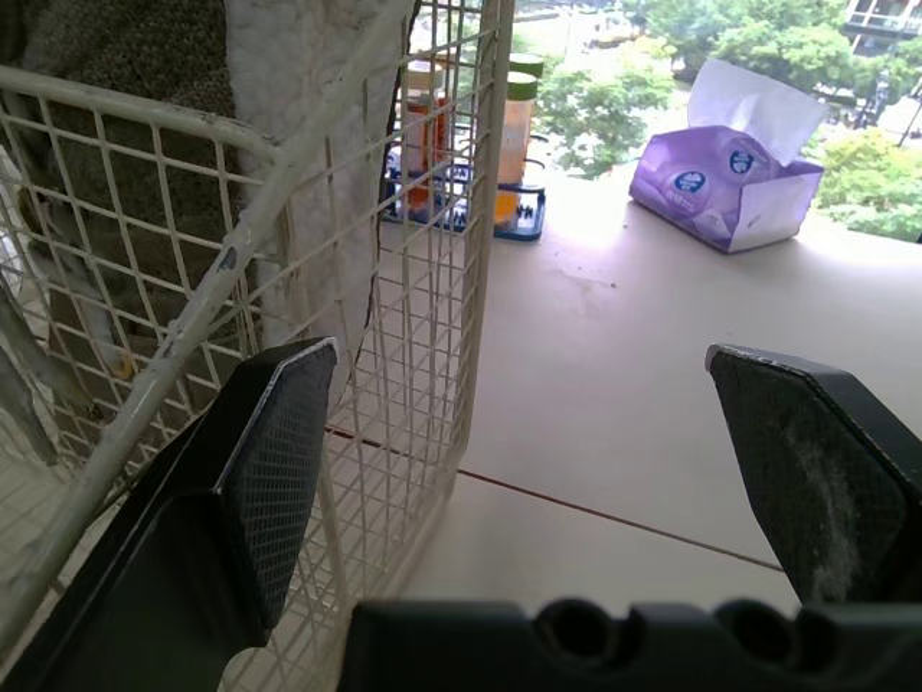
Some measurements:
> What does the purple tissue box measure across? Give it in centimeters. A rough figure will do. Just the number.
10
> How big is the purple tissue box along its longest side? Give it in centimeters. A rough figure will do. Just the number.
16
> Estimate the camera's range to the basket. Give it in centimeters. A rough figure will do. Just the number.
8
